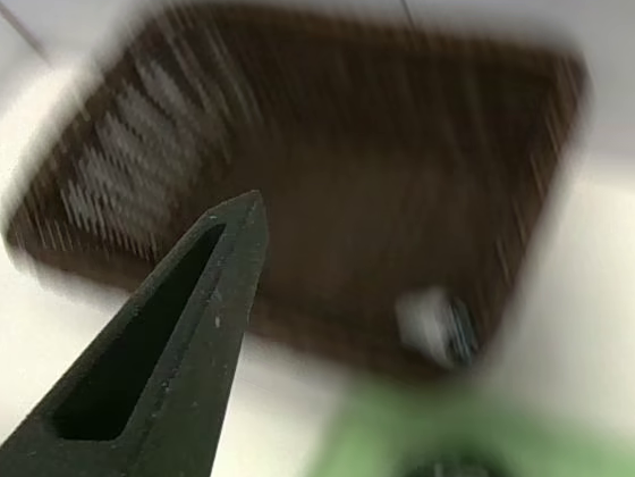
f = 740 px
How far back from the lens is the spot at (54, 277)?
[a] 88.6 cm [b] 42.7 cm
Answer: b
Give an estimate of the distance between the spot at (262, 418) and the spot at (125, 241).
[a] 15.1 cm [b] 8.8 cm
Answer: a
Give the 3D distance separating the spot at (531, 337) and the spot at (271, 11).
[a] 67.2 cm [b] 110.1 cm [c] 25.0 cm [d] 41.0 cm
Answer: c
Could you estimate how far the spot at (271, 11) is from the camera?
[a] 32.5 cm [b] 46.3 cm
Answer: b
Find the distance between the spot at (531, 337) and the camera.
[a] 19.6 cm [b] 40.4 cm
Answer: b
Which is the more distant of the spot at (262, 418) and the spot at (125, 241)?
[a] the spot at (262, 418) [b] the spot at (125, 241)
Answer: b
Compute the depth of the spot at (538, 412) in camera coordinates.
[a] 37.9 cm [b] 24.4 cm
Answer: a
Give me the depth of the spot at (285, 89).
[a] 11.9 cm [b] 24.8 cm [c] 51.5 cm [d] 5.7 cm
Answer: c
